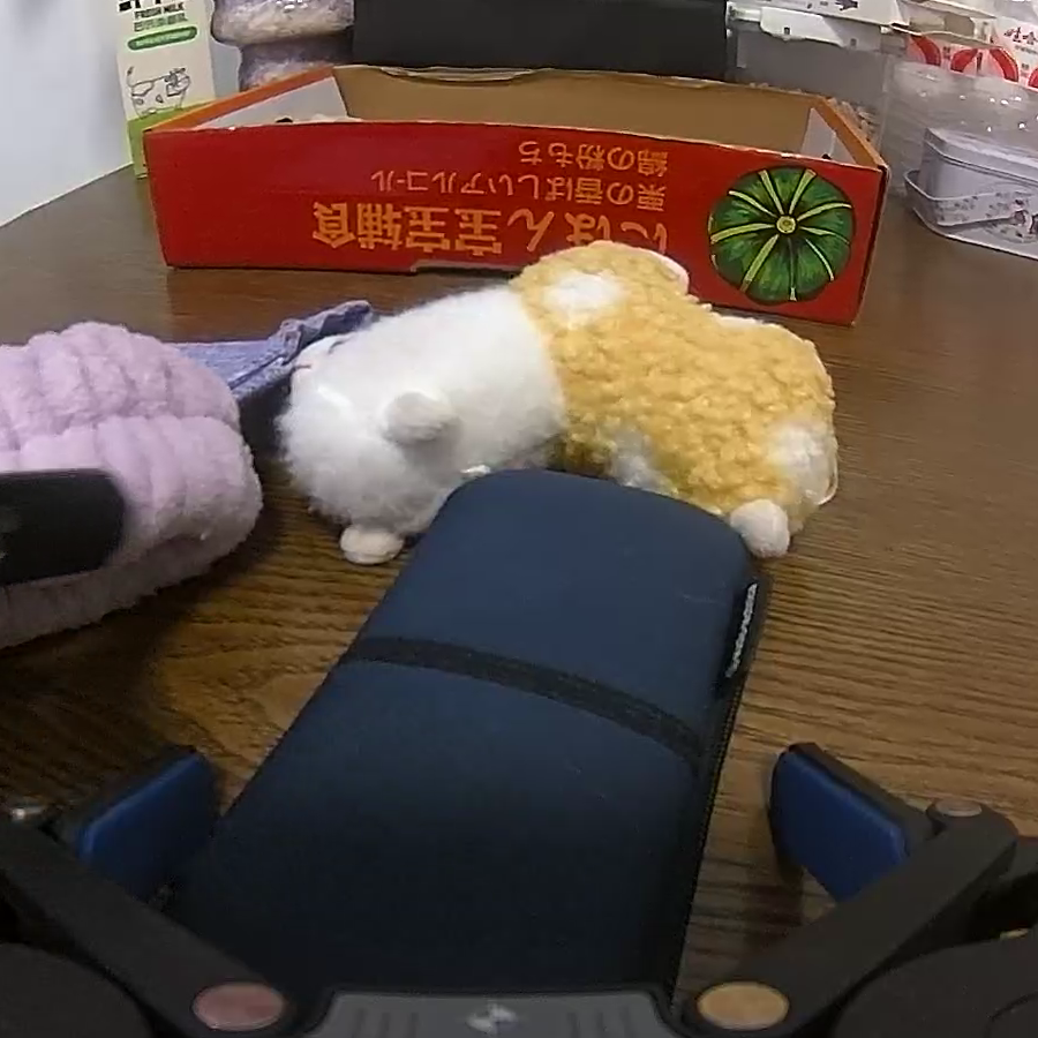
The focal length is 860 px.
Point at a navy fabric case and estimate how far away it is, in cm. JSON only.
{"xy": [482, 806], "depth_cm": 10.9}
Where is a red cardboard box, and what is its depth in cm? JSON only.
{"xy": [354, 165], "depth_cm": 32.9}
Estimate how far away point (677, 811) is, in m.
0.113
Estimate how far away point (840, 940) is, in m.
0.064
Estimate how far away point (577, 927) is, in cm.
9.8
